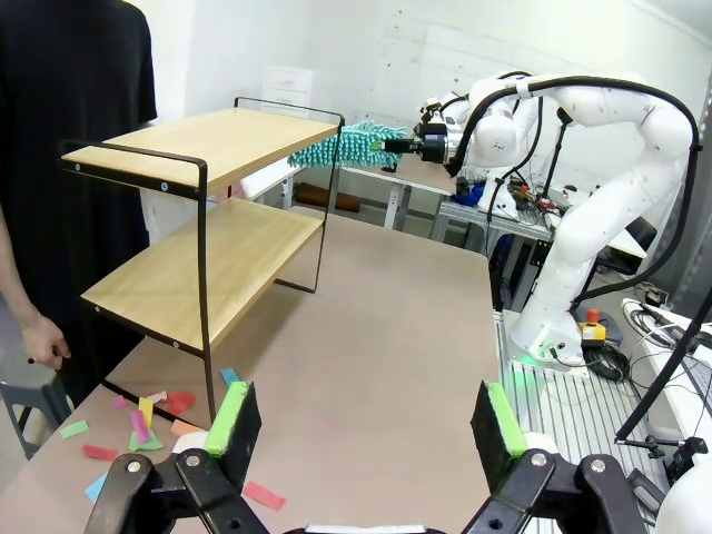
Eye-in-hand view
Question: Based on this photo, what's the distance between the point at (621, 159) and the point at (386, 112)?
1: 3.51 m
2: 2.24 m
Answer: 2

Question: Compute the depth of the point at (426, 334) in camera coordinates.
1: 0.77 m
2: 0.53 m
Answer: 1

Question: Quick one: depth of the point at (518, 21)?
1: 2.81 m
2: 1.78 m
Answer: 1

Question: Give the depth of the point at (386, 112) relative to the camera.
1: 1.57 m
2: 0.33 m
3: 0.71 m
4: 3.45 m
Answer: 4

